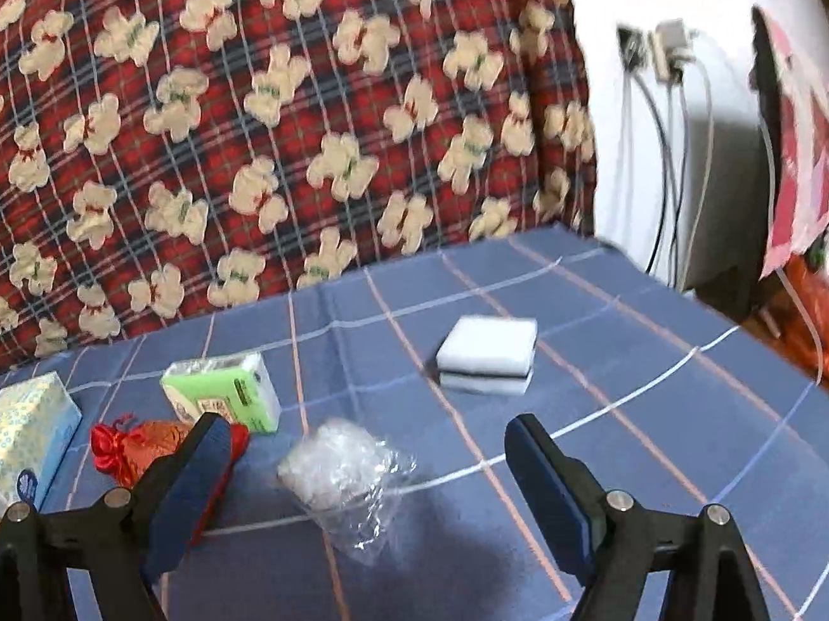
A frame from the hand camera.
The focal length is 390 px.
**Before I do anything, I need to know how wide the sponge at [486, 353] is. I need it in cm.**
Around 6.0 cm

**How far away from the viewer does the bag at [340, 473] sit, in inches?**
Around 7.1 in

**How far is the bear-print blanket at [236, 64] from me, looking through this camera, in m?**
Around 0.321 m

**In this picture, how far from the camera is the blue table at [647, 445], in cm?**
Around 16.6 cm

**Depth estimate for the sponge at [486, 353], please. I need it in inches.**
Around 9.2 in

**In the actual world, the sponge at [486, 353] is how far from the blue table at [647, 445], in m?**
Around 0.116 m

